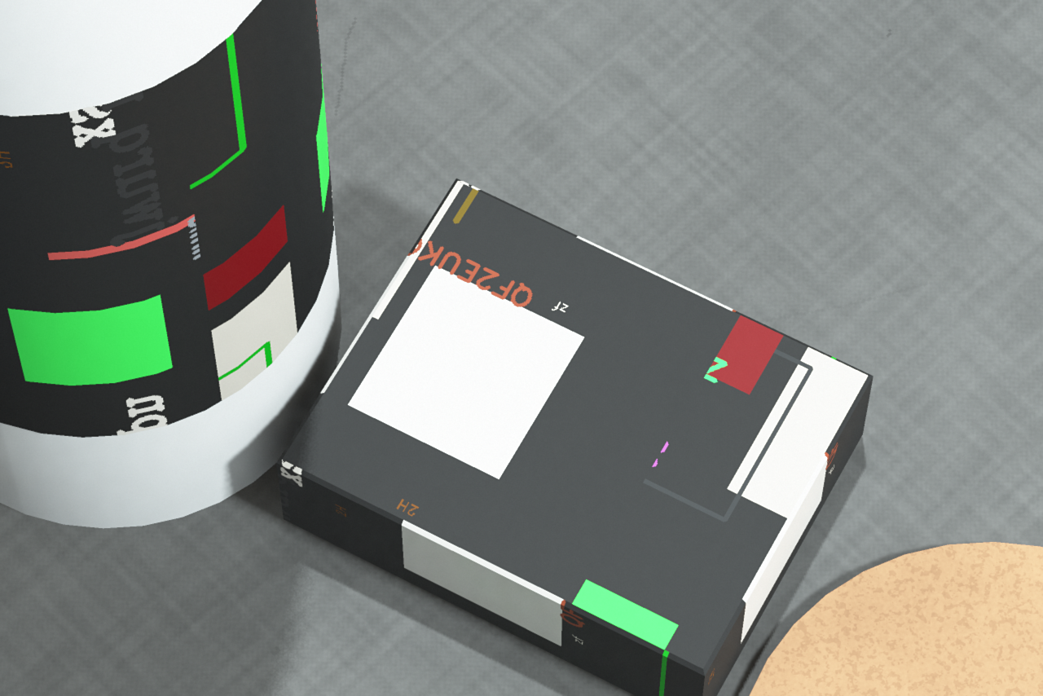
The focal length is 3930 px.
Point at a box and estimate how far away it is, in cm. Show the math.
Position in the image: (574, 447)
Opposite edges: (356, 336), (794, 555)
Size in the image = sqrt((794 - 356)^2 + (555 - 336)^2) = 490 px
Actual size: about 9.2 cm
Depth = focal length * actual size / size in the image = 3930 * 9.2 / 490 = 73.8 cm
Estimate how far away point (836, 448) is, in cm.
73.6
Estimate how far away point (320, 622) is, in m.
0.743
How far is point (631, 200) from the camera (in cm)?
78.5
